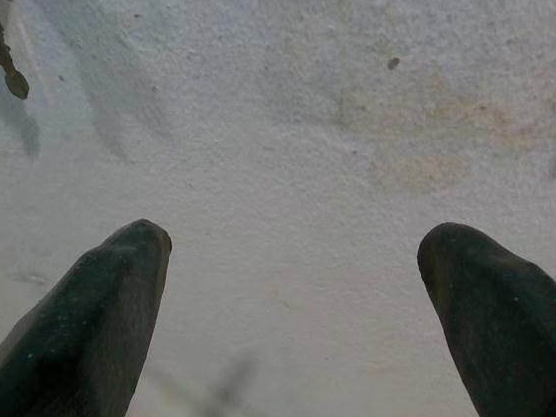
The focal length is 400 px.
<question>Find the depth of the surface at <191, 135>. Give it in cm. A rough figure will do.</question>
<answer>Roughly 17 cm.</answer>
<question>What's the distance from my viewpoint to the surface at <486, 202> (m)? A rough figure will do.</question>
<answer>Roughly 0.16 m from the viewpoint.</answer>
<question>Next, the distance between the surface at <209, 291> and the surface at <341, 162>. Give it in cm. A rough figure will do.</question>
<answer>About 12 cm.</answer>
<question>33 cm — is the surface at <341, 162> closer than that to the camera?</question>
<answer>Yes</answer>
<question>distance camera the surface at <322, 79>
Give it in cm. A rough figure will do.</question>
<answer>The camera is 14 cm from the surface at <322, 79>.</answer>
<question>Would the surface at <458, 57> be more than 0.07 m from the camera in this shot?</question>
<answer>Yes</answer>
